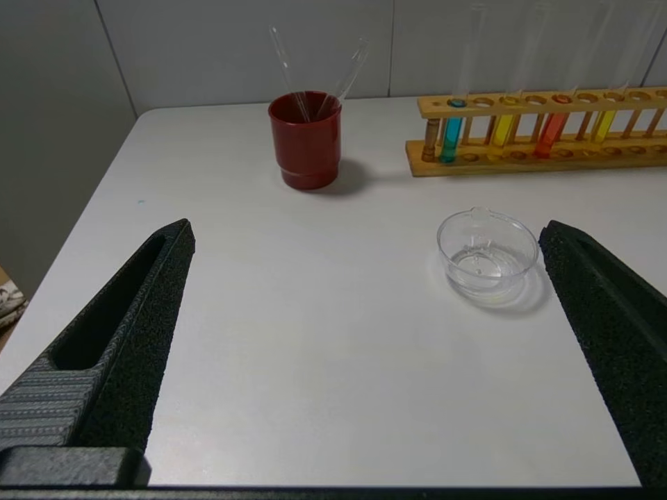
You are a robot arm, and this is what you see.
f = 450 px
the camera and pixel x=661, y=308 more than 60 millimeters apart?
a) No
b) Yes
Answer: b) Yes
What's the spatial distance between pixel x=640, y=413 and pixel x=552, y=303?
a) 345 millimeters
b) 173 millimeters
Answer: a) 345 millimeters
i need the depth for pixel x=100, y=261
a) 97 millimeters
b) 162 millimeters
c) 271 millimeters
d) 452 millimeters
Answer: d) 452 millimeters
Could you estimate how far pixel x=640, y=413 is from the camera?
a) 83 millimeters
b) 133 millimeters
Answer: a) 83 millimeters
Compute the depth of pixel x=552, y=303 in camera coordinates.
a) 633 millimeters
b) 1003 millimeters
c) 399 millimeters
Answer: c) 399 millimeters
